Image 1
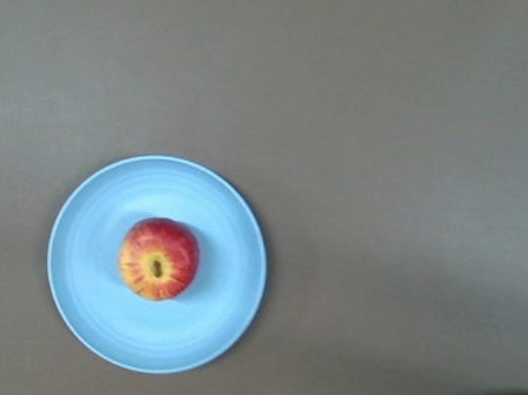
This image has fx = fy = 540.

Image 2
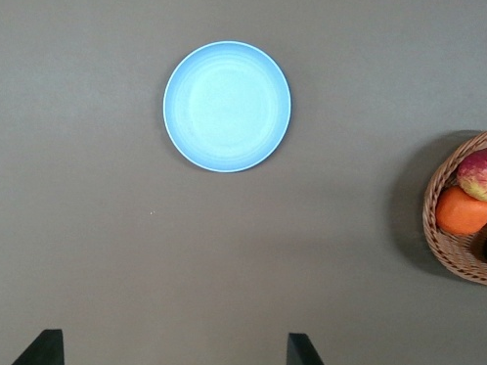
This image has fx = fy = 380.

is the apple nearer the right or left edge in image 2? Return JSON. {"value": "right"}
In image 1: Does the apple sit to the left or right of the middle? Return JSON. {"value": "left"}
